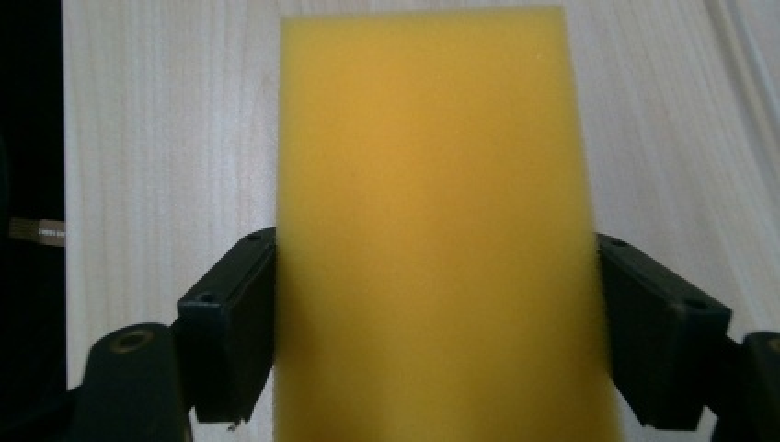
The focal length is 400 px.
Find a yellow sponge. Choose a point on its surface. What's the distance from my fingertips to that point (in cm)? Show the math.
Where the fingertips would meet: pixel (420, 244), depth: about 11.2 cm
Yellow sponge: pixel (442, 337), depth: about 7.0 cm
Ahead = object depth - fingertip depth = 7.0 - 11.2 = -4.2 cm
Right of the fingertips: about 0.0 cm
Down from the fingertips: about 1.4 cm
Straight-line distance = sqrt(ahead^2 + right^2 + down^2) = sqrt((-4.2)^2 + 0.0^2 + 1.4^2) = 4.4 cm
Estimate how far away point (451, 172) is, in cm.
7.5
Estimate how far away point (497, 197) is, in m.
0.074
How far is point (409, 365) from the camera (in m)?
0.069
